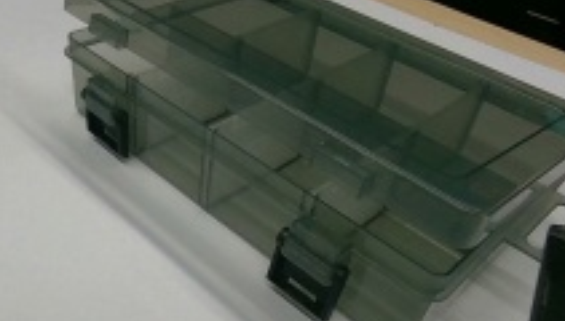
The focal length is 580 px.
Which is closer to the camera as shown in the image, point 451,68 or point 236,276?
point 236,276

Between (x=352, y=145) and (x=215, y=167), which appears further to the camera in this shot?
(x=215, y=167)

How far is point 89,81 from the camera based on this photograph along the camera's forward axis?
249mm

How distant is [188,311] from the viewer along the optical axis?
0.198 meters

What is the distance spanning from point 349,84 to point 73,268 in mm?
155

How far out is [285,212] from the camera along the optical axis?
0.205 metres

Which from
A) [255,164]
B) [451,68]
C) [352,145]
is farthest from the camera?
[451,68]

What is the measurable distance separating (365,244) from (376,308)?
2.5 centimetres

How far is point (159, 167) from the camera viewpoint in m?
0.252

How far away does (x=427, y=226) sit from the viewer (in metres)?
0.170

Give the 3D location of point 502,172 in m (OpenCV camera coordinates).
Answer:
(0.065, 0.004, 0.188)

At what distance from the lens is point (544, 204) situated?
222 millimetres

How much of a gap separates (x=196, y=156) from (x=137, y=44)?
50mm

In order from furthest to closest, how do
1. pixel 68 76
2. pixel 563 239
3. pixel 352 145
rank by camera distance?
pixel 68 76 → pixel 352 145 → pixel 563 239

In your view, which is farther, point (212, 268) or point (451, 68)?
point (451, 68)

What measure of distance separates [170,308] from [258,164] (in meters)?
0.059

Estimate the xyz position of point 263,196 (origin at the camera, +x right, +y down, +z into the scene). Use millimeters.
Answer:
(-7, 13, 210)

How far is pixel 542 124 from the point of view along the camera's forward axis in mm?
272

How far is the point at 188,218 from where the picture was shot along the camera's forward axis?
23.7 centimetres

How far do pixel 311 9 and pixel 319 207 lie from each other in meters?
0.165

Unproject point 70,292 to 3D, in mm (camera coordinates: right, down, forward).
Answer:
(-75, 47, 195)

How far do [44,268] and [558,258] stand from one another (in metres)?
0.171

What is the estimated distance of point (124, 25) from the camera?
0.232 meters
